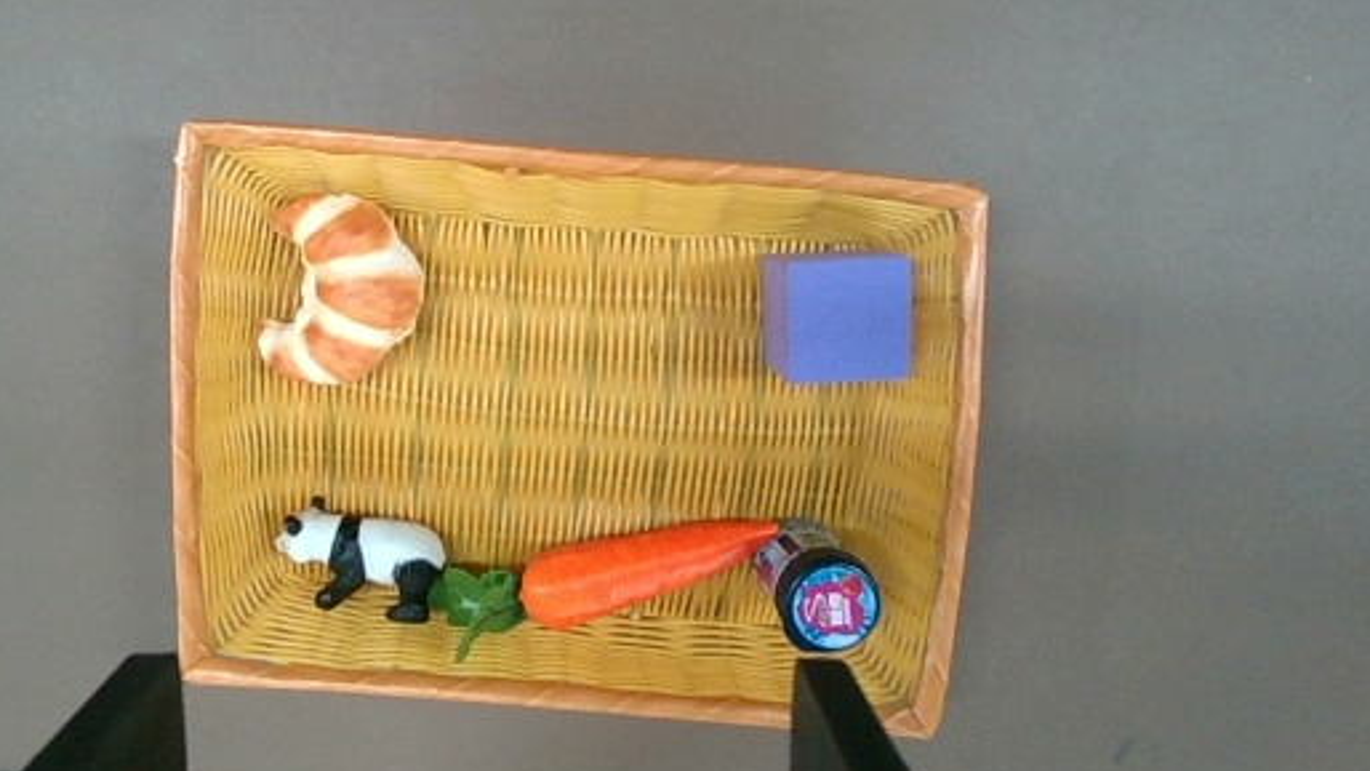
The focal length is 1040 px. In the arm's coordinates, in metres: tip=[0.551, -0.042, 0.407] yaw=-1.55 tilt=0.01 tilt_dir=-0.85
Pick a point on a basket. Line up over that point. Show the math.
Basket: pixel (582, 390)
Going straight down, the gripper lands at: (532, 380)
Gap right in the image ≈ 0.028 m
Gap up in the image ≈ -0.007 m
Image right, in the arm's axes = (cos(yaw), sin(yaw)) = (cos(-1.55), sin(-1.55)) = (0.021, -1.000)
Image up, in the arm's axes = (-sin(yaw), cos(yaw)) = (1.000, 0.021)
Move = gap right · image right + gap up · image up = 0.028 · (0.021, -1.000) + (-0.007) · (1.000, 0.021) = (-0.006, -0.028) m
Target = tip + move = (0.551, -0.042) + (-0.006, -0.028) = (0.545, -0.070) m
Length of the move = √((-0.006)² + (-0.028)²) = 0.029 m
Lined up before the move (within 0.02 m)? 0.029 ≥ 0.02, so no
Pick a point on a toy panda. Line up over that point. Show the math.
Toy panda: pixel (369, 550)
Going straight down, the gripper lands at: (532, 380)
Gap right in the image ≈ -0.088 m
Gap up in the image ≈ -0.087 m
Image right, in the arm's axes = (cos(yaw), sin(yaw)) = (cos(-1.55), sin(-1.55)) = (0.021, -1.000)
Image up, in the arm's axes = (-sin(yaw), cos(yaw)) = (1.000, 0.021)
Move = gap right · image right + gap up · image up = -0.088 · (0.021, -1.000) + (-0.087) · (1.000, 0.021) = (-0.089, 0.086) m
Target = tip + move = (0.551, -0.042) + (-0.089, 0.086) = (0.462, 0.044) m
Length of the move = √((-0.089)² + 0.086²) = 0.124 m
Lined up before the move (within 0.02 m)? 0.124 ≥ 0.02, so no
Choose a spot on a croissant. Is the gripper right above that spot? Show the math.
Croissant: pixel (363, 289)
Going straight down, the gripper lands at: (532, 380)
Gap right in the image ≈ -0.081 m
Gap up in the image ≈ 0.053 m
Image right, in the arm's axes = (cos(yaw), sin(yaw)) = (cos(-1.55), sin(-1.55)) = (0.021, -1.000)
Image up, in the arm's axes = (-sin(yaw), cos(yaw)) = (1.000, 0.021)
Move = gap right · image right + gap up · image up = -0.081 · (0.021, -1.000) + 0.053 · (1.000, 0.021) = (0.051, 0.082) m
Target = tip + move = (0.551, -0.042) + (0.051, 0.082) = (0.602, 0.040) m
Length of the move = √(0.051² + 0.082²) = 0.097 m
Lined up (within 0.02 m)? 0.097 ≥ 0.02, so no
